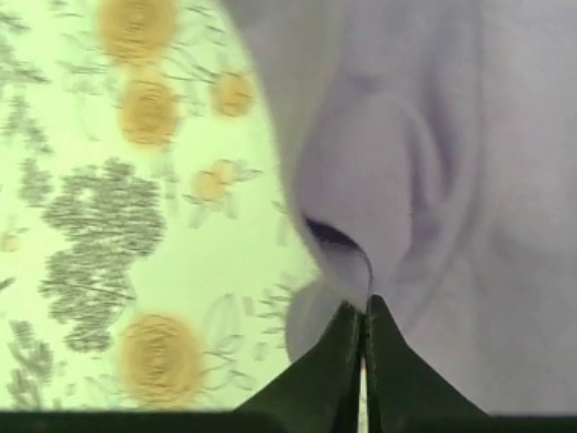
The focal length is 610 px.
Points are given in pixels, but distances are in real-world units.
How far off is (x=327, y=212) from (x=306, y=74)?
53 millimetres

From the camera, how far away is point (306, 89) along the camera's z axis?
0.228 m

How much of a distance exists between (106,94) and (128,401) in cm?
13.3

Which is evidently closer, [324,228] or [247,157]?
[324,228]

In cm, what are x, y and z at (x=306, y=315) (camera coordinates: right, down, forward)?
(0.7, 3.9, 23.9)

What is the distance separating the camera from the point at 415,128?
219 millimetres

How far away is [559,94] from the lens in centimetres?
20.6

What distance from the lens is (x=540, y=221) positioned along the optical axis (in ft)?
0.679

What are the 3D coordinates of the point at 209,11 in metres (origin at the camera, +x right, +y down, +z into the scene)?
(-0.032, -0.085, 0.258)

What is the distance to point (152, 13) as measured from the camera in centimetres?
26.8

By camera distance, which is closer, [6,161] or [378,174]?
[378,174]

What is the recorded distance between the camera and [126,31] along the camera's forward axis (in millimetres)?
273

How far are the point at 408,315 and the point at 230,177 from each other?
92 mm

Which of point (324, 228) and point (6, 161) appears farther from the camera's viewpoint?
point (6, 161)

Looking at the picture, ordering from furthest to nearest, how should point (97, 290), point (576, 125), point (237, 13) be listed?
1. point (97, 290)
2. point (237, 13)
3. point (576, 125)

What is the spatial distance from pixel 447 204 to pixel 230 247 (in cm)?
9.0

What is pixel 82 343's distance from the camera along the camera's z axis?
278 mm

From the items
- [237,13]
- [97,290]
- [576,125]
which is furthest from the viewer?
[97,290]

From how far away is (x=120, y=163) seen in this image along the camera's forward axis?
0.272 m

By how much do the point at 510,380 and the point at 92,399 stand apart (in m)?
0.179

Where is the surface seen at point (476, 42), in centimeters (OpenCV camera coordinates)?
(6.9, -6.4, 21.7)

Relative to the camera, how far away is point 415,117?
22.0 centimetres

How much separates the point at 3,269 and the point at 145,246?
7.5 cm
